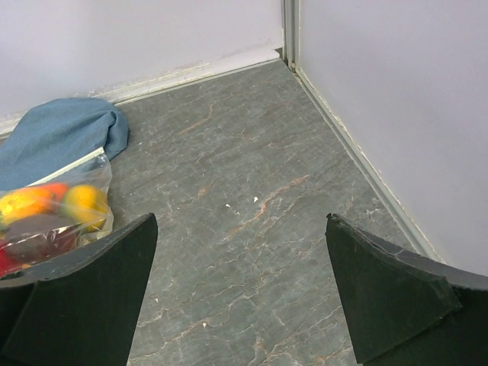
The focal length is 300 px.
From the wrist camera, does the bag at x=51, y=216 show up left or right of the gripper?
left

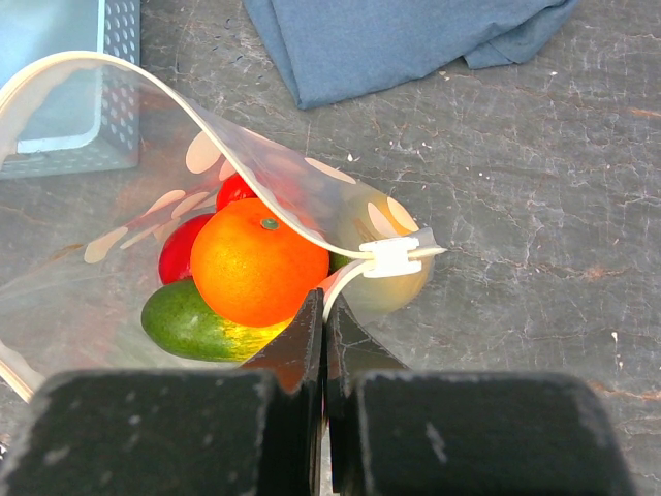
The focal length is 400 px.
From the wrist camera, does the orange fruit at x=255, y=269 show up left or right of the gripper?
left

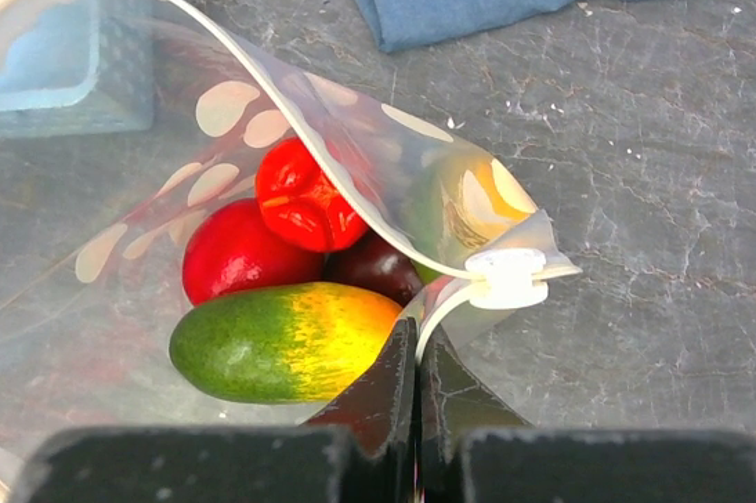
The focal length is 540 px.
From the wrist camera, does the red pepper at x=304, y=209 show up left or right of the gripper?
left

